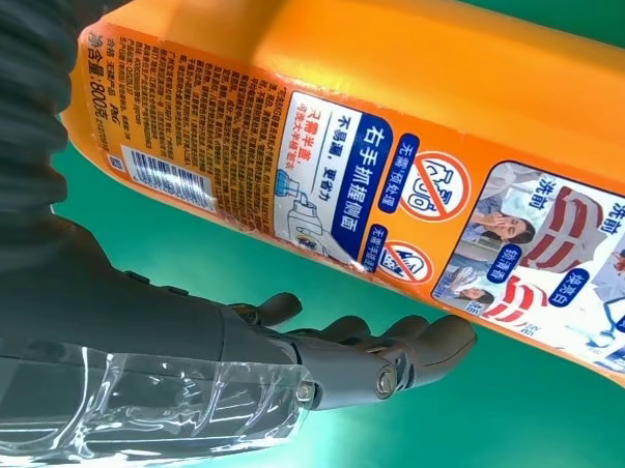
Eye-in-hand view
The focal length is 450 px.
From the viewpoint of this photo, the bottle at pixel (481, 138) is 10 centimetres away.
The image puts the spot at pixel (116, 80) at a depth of 12 centimetres.
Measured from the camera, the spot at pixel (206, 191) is 14 centimetres away.
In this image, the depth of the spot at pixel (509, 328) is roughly 12 centimetres.
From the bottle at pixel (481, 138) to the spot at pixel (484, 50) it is 2 centimetres.
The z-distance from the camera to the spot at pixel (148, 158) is 14 centimetres.
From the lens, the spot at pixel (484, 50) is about 10 centimetres away.
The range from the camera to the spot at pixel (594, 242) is 10 centimetres.
